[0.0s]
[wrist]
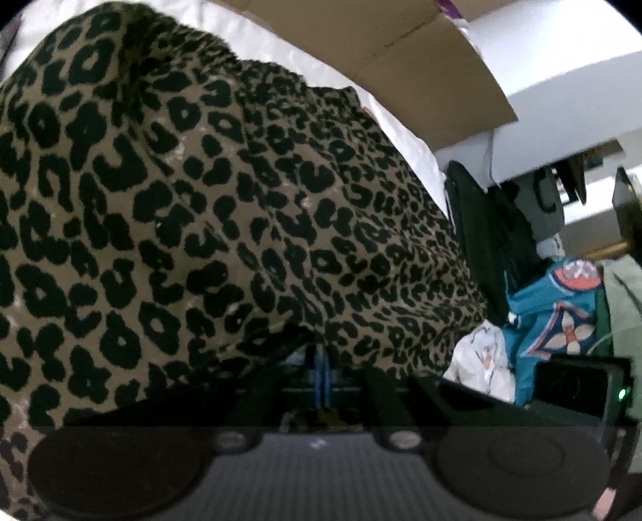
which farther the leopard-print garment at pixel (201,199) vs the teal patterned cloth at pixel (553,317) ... The teal patterned cloth.
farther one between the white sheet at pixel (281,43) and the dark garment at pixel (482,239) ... The dark garment.
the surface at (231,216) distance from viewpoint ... 18 centimeters.
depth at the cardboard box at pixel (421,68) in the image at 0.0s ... 36 centimeters.
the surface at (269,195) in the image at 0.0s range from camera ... 22 centimeters.
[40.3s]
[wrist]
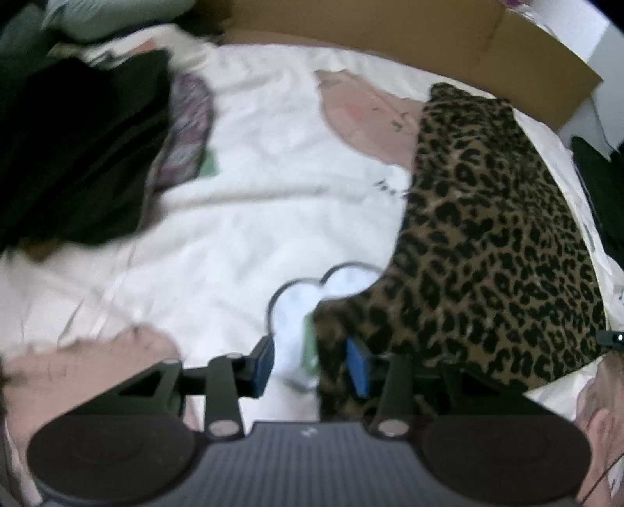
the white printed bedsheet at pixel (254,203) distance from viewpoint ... 24 centimeters.
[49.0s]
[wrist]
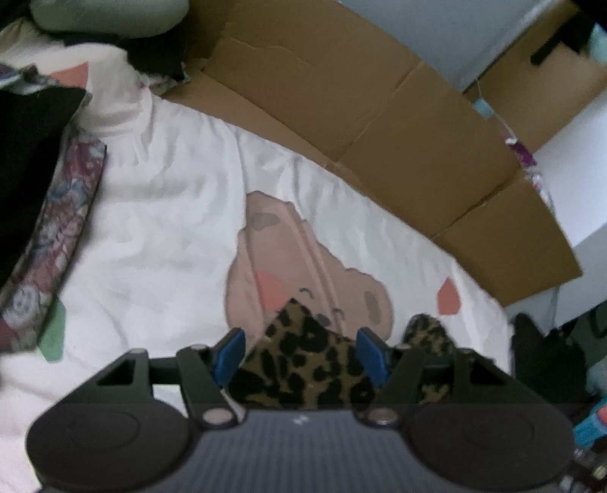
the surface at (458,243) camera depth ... 42 centimeters.
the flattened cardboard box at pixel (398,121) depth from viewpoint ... 35 centimeters.
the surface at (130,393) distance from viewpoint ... 6 centimeters.
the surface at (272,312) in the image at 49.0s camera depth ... 23 centimeters.
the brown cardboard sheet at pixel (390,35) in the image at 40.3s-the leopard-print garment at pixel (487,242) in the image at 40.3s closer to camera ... The leopard-print garment.
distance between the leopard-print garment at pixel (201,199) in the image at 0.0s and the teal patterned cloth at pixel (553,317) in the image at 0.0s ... 74 centimeters.
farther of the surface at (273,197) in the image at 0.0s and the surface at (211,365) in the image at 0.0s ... The surface at (273,197) in the image at 0.0s.
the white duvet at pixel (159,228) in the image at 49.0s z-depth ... 21 centimeters.
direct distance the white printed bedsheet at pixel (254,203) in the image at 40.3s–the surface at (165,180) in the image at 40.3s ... 9 centimeters.
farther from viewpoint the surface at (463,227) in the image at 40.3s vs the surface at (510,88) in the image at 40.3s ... The surface at (510,88) in the image at 40.3s.
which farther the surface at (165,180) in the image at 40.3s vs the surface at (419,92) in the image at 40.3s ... The surface at (419,92) in the image at 40.3s.
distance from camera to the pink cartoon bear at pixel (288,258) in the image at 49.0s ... 26 centimeters.
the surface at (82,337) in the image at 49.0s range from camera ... 14 centimeters.
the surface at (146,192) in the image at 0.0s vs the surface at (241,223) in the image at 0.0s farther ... The surface at (241,223) in the image at 0.0s.
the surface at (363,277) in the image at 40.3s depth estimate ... 22 centimeters.
